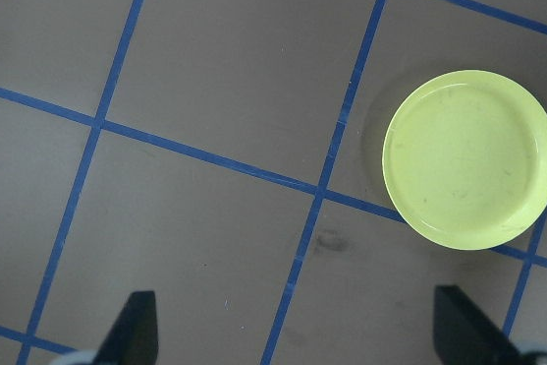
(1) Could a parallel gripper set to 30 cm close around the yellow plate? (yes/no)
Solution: Yes.
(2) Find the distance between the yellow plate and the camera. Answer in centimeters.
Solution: I'd say 47.9 cm.
